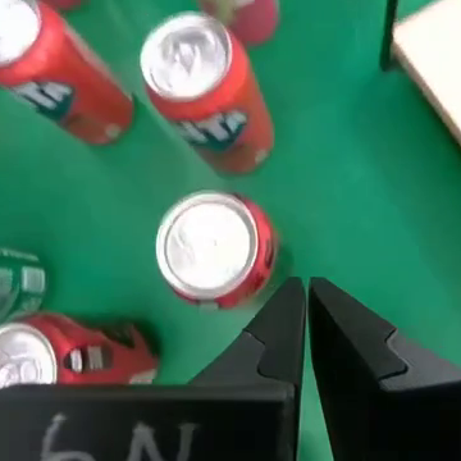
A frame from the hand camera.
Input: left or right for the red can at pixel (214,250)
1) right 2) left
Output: 2)
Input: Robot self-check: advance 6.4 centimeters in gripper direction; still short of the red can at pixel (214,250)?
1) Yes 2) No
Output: 1)
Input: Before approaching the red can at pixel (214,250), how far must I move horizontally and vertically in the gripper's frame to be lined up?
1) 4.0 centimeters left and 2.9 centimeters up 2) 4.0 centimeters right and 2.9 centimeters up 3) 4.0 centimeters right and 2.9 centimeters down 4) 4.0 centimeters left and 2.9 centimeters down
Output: 4)
